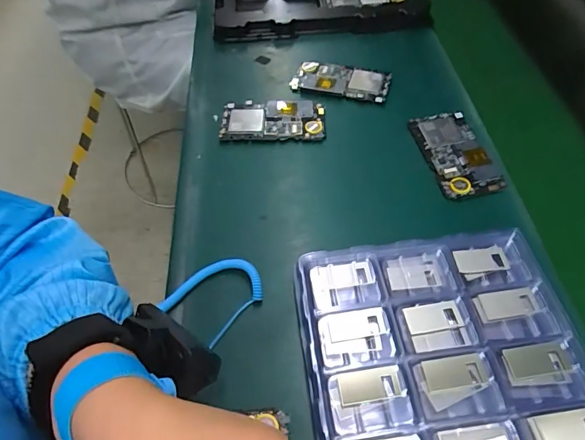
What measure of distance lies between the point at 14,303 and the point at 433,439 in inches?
10.81

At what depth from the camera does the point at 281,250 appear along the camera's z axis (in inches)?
16.48

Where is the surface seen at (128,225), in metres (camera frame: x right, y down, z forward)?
(-0.518, 0.016, 1.346)

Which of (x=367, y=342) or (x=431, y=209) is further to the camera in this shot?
(x=431, y=209)

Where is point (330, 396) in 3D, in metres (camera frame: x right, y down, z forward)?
(0.028, 0.130, 0.314)

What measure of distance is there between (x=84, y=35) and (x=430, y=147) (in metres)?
0.715

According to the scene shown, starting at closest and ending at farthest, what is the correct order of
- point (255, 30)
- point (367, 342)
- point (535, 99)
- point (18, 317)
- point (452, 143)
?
point (18, 317), point (367, 342), point (452, 143), point (255, 30), point (535, 99)

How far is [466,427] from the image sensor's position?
29.3 cm

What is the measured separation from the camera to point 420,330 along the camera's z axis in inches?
13.31

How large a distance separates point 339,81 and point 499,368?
15.51 inches

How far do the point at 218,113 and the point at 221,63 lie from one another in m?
0.119

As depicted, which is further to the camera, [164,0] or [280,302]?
[164,0]

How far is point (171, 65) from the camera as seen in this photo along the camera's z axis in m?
0.873

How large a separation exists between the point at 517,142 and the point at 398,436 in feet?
2.308

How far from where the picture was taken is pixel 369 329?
13.35 inches

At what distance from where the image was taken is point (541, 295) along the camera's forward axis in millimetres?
350

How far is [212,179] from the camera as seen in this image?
0.478 m

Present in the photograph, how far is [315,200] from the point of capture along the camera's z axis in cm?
45.9

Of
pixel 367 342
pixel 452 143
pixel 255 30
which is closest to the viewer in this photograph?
pixel 367 342

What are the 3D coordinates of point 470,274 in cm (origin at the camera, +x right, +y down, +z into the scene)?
(15.2, 4.6, 36.4)

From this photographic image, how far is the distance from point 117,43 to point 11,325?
2.564 feet

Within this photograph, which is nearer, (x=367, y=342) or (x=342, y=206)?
(x=367, y=342)

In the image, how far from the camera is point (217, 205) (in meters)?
0.457
